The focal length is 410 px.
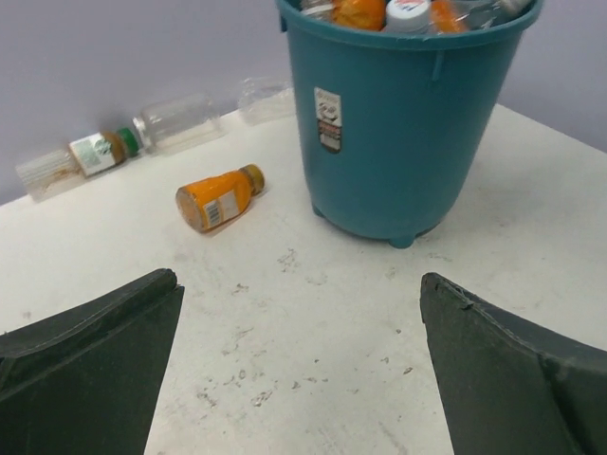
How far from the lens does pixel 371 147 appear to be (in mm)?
392

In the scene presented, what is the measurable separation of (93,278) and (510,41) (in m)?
0.51

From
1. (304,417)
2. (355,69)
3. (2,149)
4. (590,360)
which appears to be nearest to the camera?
(590,360)

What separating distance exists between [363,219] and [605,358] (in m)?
0.41

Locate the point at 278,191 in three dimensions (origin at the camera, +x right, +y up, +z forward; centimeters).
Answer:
(-3.6, 5.2, 60.0)

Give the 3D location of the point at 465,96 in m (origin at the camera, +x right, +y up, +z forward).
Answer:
(0.140, 0.114, 0.352)

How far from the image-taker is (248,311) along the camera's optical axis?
18.29 inches

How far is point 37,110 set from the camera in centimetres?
57.5

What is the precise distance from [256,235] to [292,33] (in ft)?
0.86

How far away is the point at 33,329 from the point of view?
0.295 feet

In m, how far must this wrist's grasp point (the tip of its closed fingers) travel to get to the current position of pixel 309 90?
0.28

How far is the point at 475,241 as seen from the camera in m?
0.52

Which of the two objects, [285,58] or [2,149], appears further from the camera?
[285,58]

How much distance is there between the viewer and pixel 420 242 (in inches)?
20.57

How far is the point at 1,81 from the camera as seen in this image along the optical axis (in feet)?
1.74

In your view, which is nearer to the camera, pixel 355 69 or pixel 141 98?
pixel 355 69

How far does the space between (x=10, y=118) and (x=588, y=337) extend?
2.491 feet

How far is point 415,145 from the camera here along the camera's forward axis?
384 mm

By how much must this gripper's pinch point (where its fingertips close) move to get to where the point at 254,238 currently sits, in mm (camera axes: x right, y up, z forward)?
(-62, 4, 392)

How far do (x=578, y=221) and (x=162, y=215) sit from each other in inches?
22.17

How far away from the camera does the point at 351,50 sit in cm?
32.5

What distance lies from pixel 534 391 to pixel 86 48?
0.66 meters

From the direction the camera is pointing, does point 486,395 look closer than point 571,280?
Yes

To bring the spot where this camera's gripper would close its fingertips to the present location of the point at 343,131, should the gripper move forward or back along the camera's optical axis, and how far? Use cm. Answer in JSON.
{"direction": "forward", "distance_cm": 24.2}

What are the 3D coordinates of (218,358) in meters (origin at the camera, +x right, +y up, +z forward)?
(-0.088, -0.137, 0.426)

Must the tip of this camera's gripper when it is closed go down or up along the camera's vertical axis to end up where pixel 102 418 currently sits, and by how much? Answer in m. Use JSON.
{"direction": "down", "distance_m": 0.026}

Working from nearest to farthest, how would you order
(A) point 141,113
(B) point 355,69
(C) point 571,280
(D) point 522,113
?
1. (B) point 355,69
2. (C) point 571,280
3. (A) point 141,113
4. (D) point 522,113
